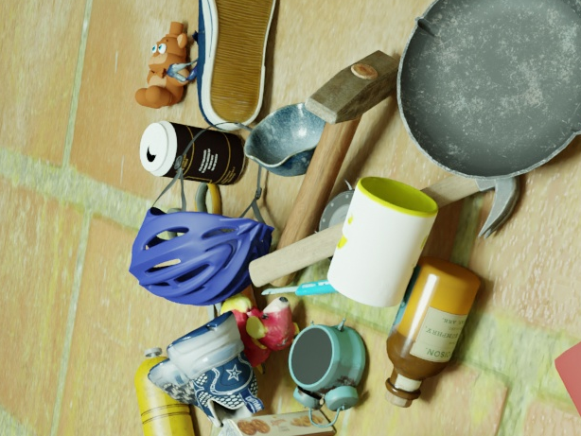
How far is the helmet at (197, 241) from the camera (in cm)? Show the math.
Endpoints: (200, 128), (200, 306)
True size ≈ 22.4 cm
Size in pixels = 306 - 128 = 178 px
Focal length ≈ 870 px
Depth = focal length · true size / size in pixels = 870 · 22.4 / 178 = 109.5 cm
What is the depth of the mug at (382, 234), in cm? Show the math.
Endpoints: (401, 182), (358, 303)
True size ≈ 12.7 cm
Size in pixels = √((401 - 358)² + (303 - 182)²) = 128 px
Depth = focal length · true size / size in pixels = 870 · 12.7 / 128 = 86.3 cm
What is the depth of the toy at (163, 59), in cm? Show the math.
Endpoints: (182, 22), (152, 108)
True size ≈ 13.2 cm
Size in pixels = √((182 - 152)² + (108 - 22)²) = 91 px
Depth = focal length · true size / size in pixels = 870 · 13.2 / 91 = 126.2 cm
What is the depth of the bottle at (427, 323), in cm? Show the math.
Endpoints: (453, 263), (396, 405)
True size ≈ 15.8 cm
Size in pixels = √((453 - 396)² + (405 - 263)²) = 153 px
Depth = focal length · true size / size in pixels = 870 · 15.8 / 153 = 89.8 cm
